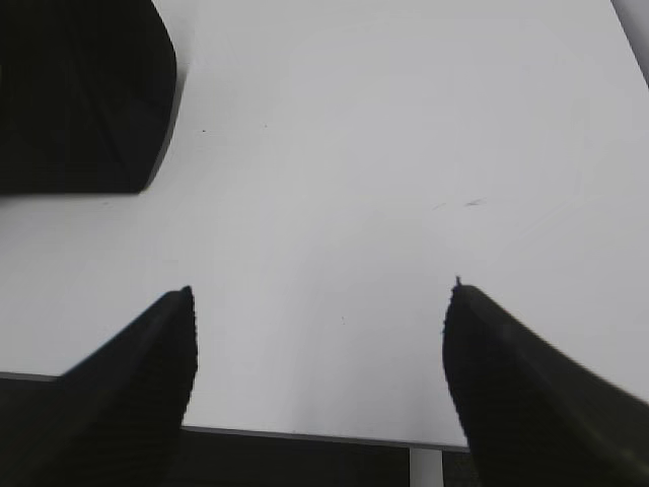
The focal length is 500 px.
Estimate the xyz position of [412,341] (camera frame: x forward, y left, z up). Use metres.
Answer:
(0.335, -0.057, -0.078)

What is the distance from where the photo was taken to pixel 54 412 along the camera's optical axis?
7.1cm

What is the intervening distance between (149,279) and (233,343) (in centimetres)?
8.2

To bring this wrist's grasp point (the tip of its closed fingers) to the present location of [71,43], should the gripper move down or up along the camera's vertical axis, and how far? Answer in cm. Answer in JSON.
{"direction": "up", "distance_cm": 13.8}

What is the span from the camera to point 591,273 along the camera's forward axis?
0.36 meters

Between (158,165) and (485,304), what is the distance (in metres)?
0.36

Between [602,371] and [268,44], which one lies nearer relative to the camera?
[602,371]

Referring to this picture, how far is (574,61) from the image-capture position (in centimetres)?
46.6

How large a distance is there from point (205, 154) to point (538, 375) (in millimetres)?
375

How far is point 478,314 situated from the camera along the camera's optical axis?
101 millimetres

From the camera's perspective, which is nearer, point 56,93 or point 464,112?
point 56,93

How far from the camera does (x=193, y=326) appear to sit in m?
0.12

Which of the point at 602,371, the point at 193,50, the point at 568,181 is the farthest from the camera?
the point at 193,50

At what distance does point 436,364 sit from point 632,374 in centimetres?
12.4

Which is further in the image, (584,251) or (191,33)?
(191,33)

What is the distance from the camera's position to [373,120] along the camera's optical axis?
0.43 meters

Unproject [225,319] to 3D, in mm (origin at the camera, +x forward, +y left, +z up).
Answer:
(346, 70, -65)

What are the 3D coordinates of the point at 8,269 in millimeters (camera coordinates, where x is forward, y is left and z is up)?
(370, 234, -33)

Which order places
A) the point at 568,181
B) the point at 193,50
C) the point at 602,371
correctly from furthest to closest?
the point at 193,50
the point at 568,181
the point at 602,371

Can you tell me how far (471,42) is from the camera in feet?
1.58

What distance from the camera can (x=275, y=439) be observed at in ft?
1.07

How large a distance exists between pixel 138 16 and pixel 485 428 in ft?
1.23

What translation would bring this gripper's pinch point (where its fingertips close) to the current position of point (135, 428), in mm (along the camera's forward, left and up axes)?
(-36, 31, -9)

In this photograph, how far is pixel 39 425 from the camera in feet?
0.22

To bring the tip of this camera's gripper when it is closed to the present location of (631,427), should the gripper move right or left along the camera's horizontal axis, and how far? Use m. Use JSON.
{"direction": "right", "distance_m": 0.041}

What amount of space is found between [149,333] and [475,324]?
0.06 m

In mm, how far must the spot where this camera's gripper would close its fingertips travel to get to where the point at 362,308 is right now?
230
